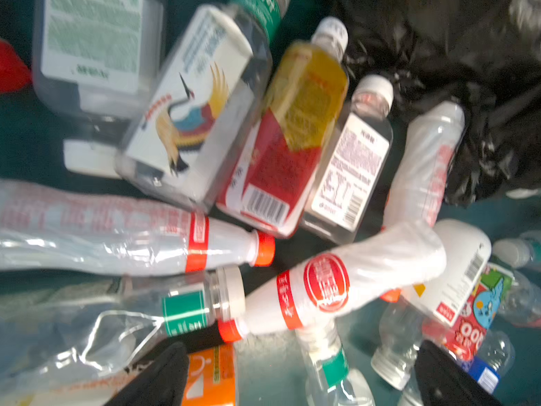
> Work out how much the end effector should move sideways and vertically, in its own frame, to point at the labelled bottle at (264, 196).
left 2.5 cm / up 2.1 cm
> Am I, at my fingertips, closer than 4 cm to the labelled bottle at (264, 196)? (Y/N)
N
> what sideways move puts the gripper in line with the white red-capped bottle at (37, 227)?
left 15.1 cm
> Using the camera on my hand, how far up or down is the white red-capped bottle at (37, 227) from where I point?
up 2.1 cm
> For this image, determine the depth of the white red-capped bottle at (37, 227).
13.5 cm
